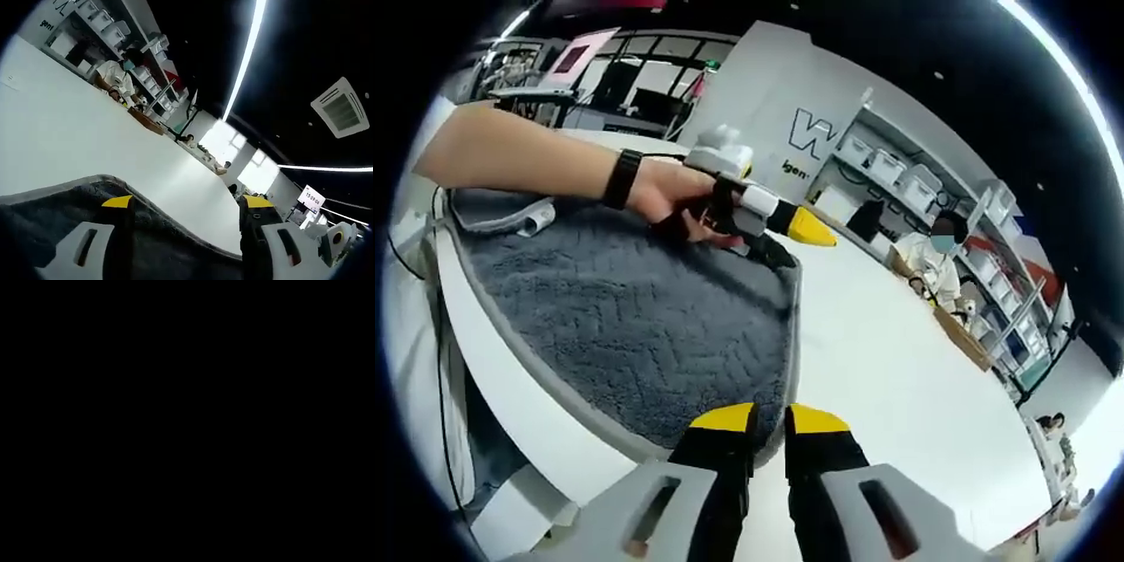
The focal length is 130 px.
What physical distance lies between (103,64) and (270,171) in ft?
21.32

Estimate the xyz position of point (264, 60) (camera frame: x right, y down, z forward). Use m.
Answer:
(1.432, -1.451, 1.696)

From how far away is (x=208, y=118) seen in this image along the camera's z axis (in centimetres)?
542.1

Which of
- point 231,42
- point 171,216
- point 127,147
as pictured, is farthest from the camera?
point 231,42

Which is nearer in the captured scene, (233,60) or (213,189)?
(213,189)

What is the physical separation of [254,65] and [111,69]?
2.47 metres

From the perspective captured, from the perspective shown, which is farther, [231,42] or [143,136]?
[231,42]

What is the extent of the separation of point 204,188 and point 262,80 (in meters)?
2.75

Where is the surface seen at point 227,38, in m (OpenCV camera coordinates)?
(0.772, -1.900, 1.770)

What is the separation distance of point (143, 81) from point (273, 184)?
20.789 feet

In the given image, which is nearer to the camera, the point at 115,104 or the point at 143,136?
the point at 143,136

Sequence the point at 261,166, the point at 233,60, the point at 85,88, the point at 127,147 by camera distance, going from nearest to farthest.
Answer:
the point at 127,147
the point at 85,88
the point at 233,60
the point at 261,166

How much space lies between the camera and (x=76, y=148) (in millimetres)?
134

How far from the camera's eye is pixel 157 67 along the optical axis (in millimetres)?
2623

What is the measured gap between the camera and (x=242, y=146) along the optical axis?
518.6cm

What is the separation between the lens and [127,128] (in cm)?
46.4

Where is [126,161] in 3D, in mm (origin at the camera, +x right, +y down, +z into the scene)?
(-119, 42, 234)

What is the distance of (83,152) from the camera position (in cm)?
14.2

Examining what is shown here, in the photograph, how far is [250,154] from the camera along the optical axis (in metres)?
5.10

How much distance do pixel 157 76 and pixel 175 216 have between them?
3.60m

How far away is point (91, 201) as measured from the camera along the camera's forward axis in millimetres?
87

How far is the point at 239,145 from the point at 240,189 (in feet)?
6.18

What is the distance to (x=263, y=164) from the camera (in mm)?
4933
